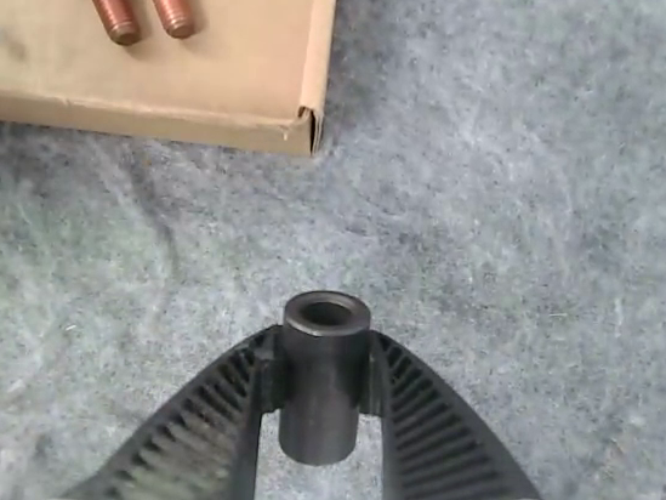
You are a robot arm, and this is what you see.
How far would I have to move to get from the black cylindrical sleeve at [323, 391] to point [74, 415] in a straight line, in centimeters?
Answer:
8.9 centimeters
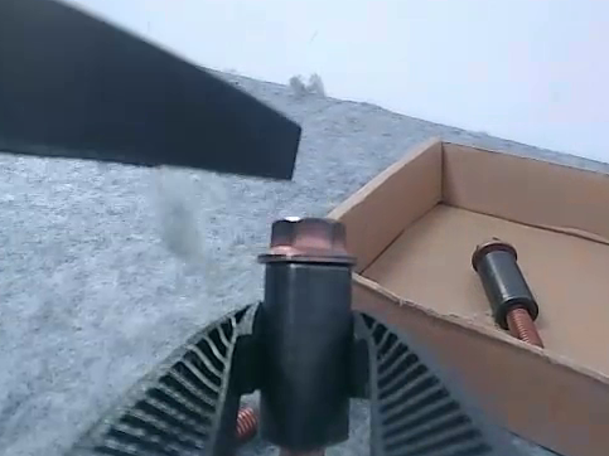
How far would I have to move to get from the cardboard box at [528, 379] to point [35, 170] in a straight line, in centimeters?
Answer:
32.7 centimeters
